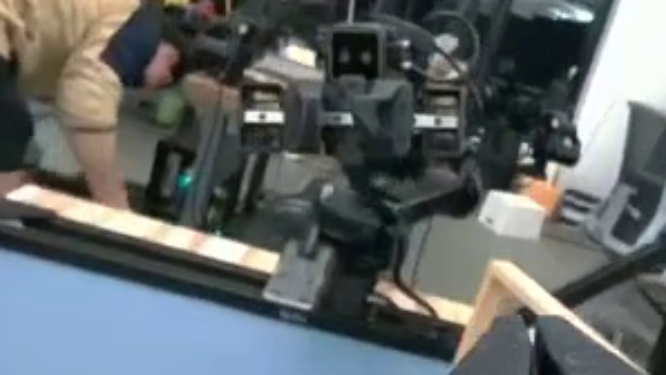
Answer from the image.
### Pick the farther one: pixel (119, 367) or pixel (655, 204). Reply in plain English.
In this photo, of pixel (119, 367) and pixel (655, 204), the more distant one is pixel (655, 204).

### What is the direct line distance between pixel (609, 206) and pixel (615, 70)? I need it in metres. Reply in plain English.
distance from pixel (609, 206) to pixel (615, 70) is roughly 0.744 meters

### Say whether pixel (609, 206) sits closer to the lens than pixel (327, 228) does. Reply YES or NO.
NO

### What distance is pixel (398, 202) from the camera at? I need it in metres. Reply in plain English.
The camera sees pixel (398, 202) at a depth of 0.719 meters.

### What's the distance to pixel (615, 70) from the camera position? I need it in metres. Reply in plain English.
In this image, the depth of pixel (615, 70) is roughly 3.691 meters.

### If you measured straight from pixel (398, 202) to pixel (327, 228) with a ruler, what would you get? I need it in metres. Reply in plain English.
The real-world distance between pixel (398, 202) and pixel (327, 228) is approximately 0.079 meters.

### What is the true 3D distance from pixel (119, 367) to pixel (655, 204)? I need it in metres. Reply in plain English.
The 3D distance between pixel (119, 367) and pixel (655, 204) comes to 3.628 meters.

